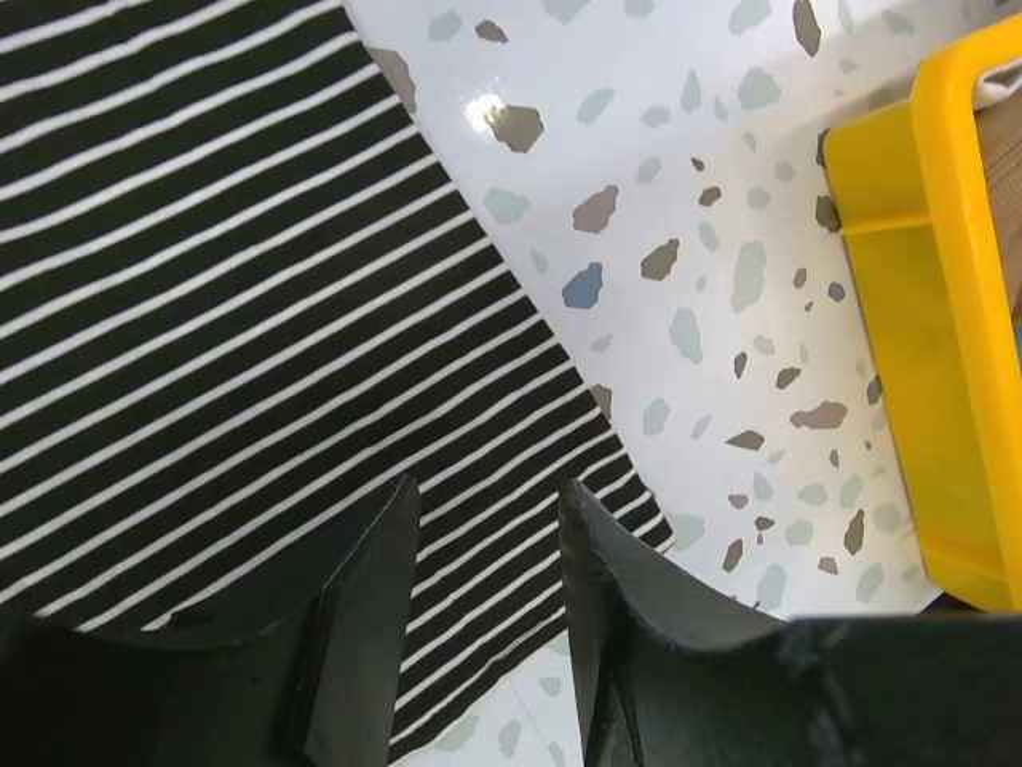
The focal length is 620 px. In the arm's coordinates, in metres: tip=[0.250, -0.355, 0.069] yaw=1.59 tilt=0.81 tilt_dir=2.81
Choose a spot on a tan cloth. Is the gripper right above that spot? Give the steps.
Tan cloth: at (998, 123)
Where the gripper would land: (433, 449)
Gap right in the picture ≈ 0.179 m
Gap up in the picture ≈ 0.108 m
Picture right, in the arm's axes = (cos(yaw), sin(yaw)) = (cos(1.59), sin(1.59)) = (-0.019, 1.000)
Picture up, in the arm's axes = (-sin(yaw), cos(yaw)) = (-1.000, -0.019)
Move = gap right × picture right + gap up × picture up = 0.179 × (-0.019, 1.000) + 0.108 × (-1.000, -0.019) = (-0.111, 0.177) m
New position = tip + move = (0.250, -0.355) + (-0.111, 0.177) = (0.139, -0.178) m
Length of the move = √((-0.111)² + 0.177²) = 0.209 m
Lined up (within 0.02 m)? 0.209 ≥ 0.02, so no
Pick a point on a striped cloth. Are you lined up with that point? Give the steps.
Striped cloth: at (264, 318)
Where the gripper would land: (433, 449)
Gap right in the picture ≈ -0.049 m
Gap up in the picture ≈ 0.042 m
Picture right, in the arm's axes = (cos(yaw), sin(yaw)) = (cos(1.59), sin(1.59)) = (-0.019, 1.000)
Picture up, in the arm's axes = (-sin(yaw), cos(yaw)) = (-1.000, -0.019)
Move = gap right × picture right + gap up × picture up = -0.049 × (-0.019, 1.000) + 0.042 × (-1.000, -0.019) = (-0.041, -0.050) m
New position = tip + move = (0.250, -0.355) + (-0.041, -0.050) = (0.209, -0.405) m
Length of the move = √((-0.041)² + (-0.050)²) = 0.065 m
Lined up (within 0.02 m)? 0.065 ≥ 0.02, so no
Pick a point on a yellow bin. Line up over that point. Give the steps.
Yellow bin: at (903, 163)
Where the gripper would land: (433, 449)
Gap right in the picture ≈ 0.150 m
Gap up in the picture ≈ 0.094 m
Picture right, in the arm's axes = (cos(yaw), sin(yaw)) = (cos(1.59), sin(1.59)) = (-0.019, 1.000)
Picture up, in the arm's axes = (-sin(yaw), cos(yaw)) = (-1.000, -0.019)
Move = gap right × picture right + gap up × picture up = 0.150 × (-0.019, 1.000) + 0.094 × (-1.000, -0.019) = (-0.097, 0.148) m
New position = tip + move = (0.250, -0.355) + (-0.097, 0.148) = (0.153, -0.207) m
Length of the move = √((-0.097)² + 0.148²) = 0.177 m
Already lined up (within 0.02 m)? 0.177 ≥ 0.02, so no
